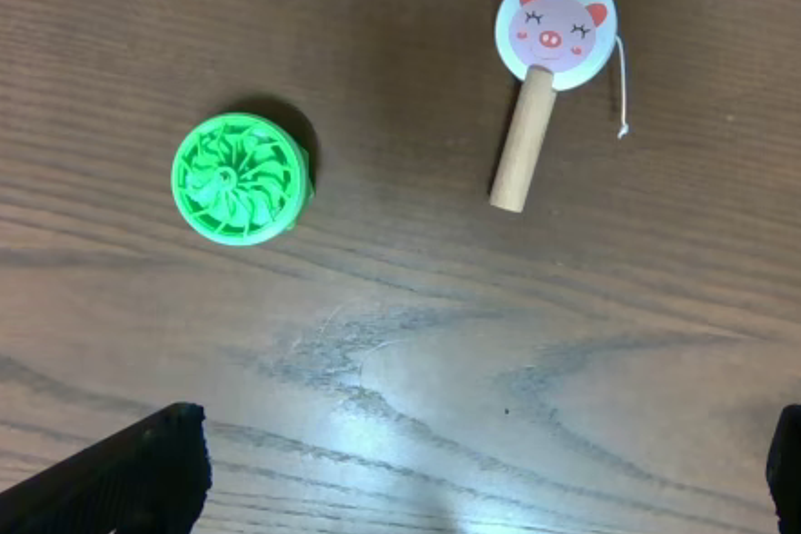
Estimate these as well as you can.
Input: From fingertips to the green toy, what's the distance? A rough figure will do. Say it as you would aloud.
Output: Seventeen centimetres.
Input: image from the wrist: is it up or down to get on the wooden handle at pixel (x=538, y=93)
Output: Up.
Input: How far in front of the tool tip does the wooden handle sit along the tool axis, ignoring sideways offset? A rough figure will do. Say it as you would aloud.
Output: Seventeen centimetres.
